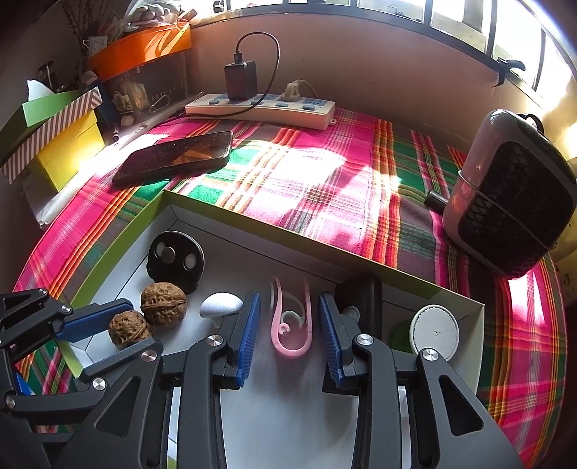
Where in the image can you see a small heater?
(512, 202)

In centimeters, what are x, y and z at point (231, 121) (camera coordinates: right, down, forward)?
(-8.8, -19.1, 30.6)

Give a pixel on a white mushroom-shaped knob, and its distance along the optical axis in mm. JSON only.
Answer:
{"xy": [221, 305], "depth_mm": 110}

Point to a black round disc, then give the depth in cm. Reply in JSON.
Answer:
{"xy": [177, 258], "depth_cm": 13.1}

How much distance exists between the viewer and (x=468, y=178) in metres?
0.124

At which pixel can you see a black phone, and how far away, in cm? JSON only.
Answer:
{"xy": [177, 157], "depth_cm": 22.4}

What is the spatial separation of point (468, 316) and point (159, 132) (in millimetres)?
463

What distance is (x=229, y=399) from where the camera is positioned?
0.099m

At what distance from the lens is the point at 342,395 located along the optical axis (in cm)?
10.1

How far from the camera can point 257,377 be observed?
0.108 metres

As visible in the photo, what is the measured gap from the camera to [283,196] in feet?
0.636

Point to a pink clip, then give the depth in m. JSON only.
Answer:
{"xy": [290, 325], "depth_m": 0.116}

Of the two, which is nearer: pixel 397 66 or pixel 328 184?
pixel 328 184

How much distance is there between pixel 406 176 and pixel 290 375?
9.14 inches

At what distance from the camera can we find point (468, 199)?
0.127 meters

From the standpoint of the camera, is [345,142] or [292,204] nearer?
[292,204]

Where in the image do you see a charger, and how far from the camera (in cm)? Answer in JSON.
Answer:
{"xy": [241, 81], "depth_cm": 27.6}

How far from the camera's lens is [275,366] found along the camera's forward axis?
11.2 centimetres

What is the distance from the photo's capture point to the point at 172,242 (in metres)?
0.134

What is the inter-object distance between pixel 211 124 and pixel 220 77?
0.237 meters

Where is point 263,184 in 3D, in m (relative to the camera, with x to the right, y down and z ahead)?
(-0.022, -0.054, 0.203)

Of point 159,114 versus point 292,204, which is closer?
point 292,204

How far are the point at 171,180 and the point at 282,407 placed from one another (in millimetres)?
233
